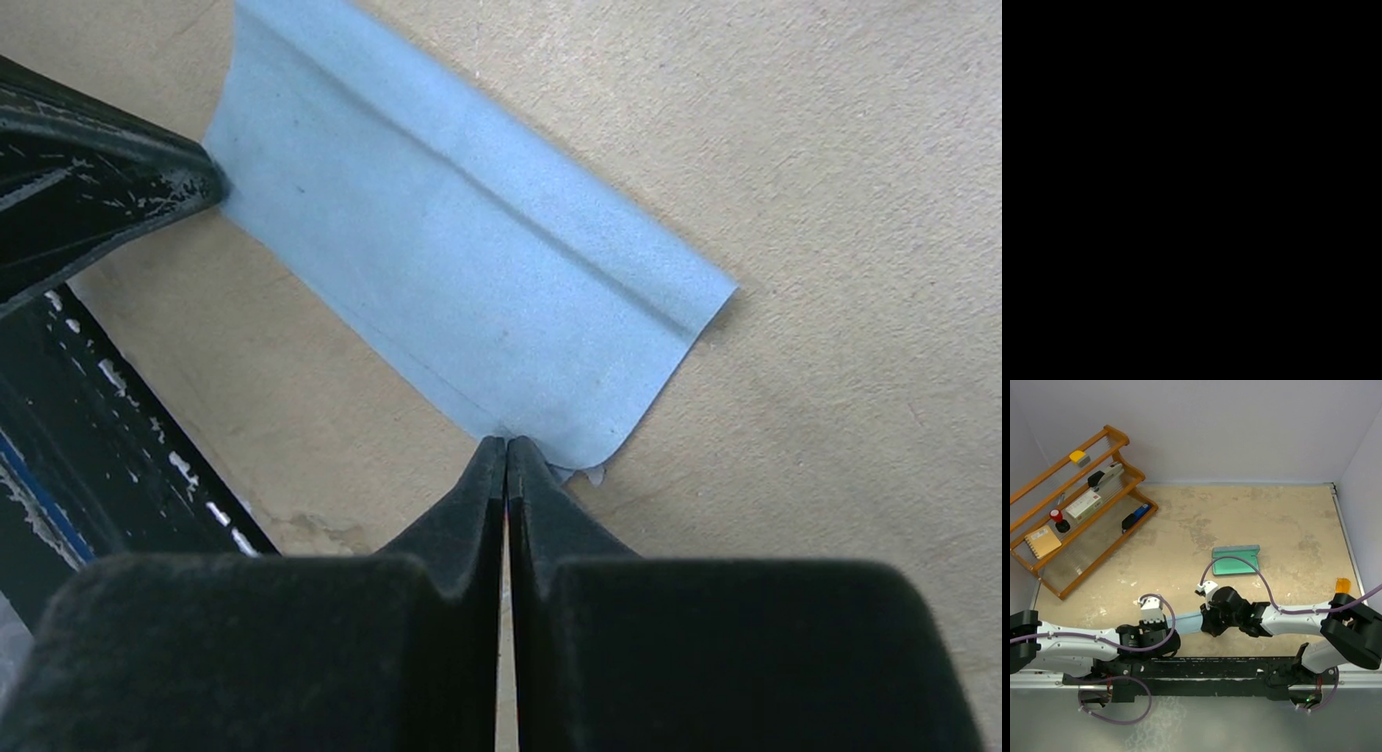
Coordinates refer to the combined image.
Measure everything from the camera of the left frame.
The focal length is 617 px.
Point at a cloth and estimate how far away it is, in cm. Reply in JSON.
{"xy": [454, 251], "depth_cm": 14.8}
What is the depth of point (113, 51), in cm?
17.5
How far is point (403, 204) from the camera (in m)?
0.15
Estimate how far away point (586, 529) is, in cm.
9.0
